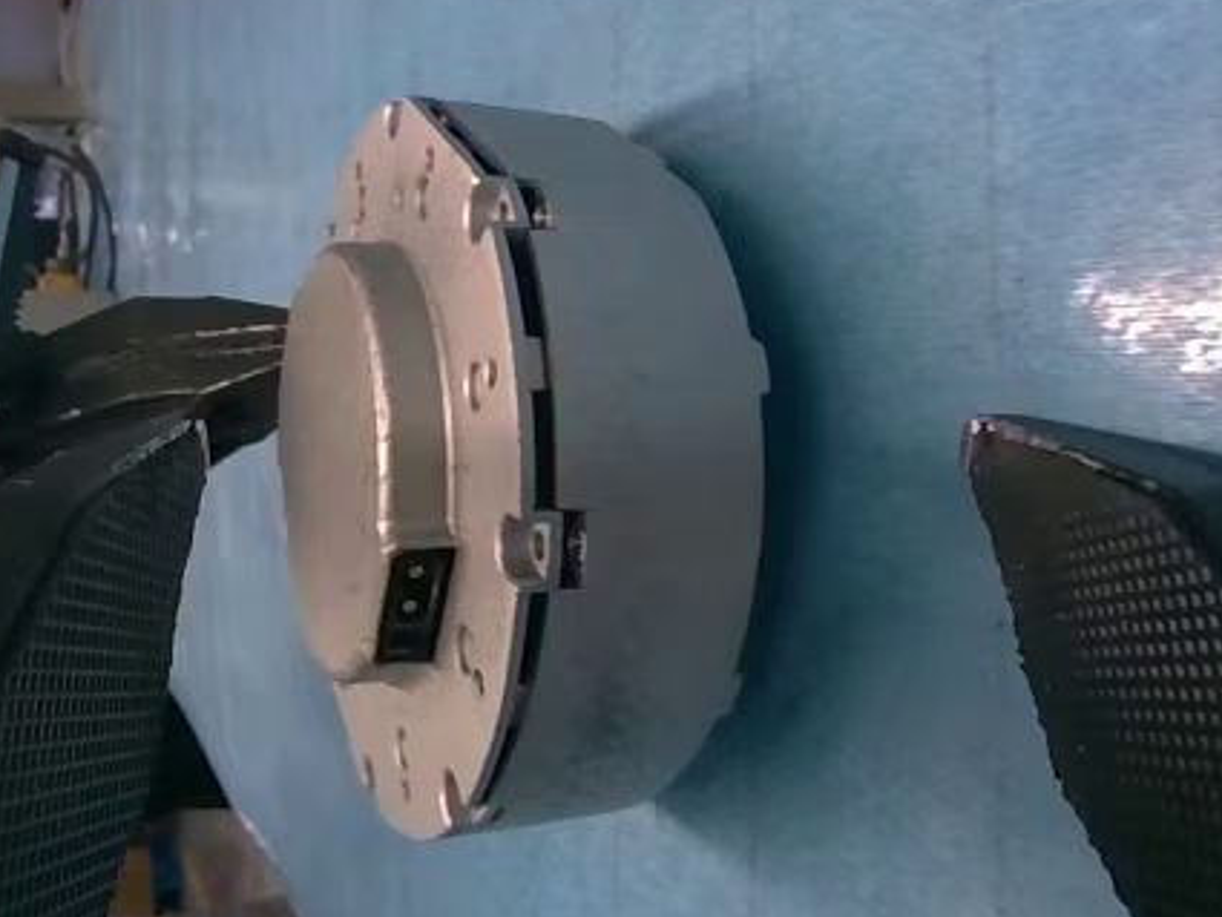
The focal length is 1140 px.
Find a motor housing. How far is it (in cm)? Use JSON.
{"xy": [631, 472], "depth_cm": 11.7}
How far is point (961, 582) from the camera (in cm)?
11.3
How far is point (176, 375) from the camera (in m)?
0.189
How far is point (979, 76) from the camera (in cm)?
11.4
